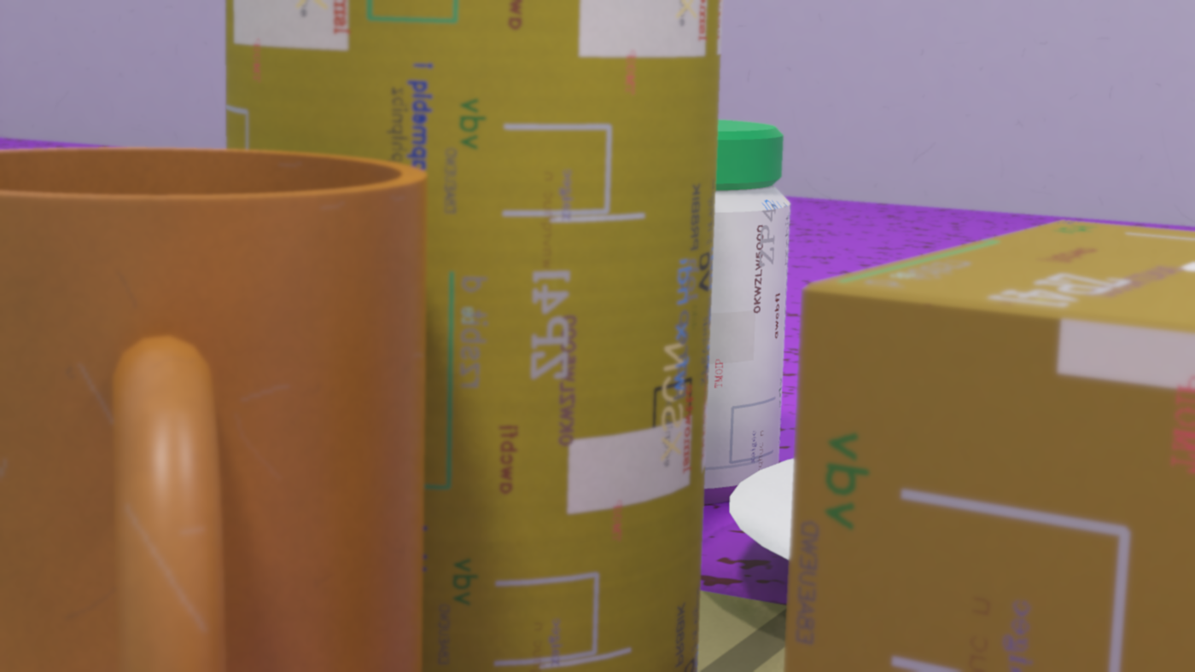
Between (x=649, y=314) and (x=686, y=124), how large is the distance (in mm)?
28

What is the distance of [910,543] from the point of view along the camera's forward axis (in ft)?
0.725

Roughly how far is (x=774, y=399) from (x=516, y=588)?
241mm

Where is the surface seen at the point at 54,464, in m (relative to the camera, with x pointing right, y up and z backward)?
(-0.059, -0.014, -0.209)

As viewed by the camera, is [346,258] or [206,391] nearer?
[206,391]

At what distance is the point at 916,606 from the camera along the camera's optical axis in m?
0.222

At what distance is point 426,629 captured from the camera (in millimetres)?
277

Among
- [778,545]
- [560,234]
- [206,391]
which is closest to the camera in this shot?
[206,391]

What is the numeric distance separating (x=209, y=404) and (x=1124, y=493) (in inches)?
3.80

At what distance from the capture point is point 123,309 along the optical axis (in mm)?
206

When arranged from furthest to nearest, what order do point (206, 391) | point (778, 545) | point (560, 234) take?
point (778, 545) > point (560, 234) > point (206, 391)

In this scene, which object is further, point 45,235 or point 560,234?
point 560,234

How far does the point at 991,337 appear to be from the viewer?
0.213 meters

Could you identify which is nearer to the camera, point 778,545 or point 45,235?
point 45,235

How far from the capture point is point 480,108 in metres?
0.264

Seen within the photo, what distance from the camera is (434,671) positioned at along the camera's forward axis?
10.94 inches

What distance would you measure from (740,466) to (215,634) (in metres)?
0.329

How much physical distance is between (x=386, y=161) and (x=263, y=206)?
0.161ft

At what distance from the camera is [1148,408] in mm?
204

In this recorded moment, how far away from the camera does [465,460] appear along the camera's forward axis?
27.3 cm

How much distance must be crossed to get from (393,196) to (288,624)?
51mm

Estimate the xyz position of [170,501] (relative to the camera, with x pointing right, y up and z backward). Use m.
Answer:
(-0.040, -0.015, -0.180)

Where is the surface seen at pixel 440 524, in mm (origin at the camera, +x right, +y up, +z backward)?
(-22, -27, -274)
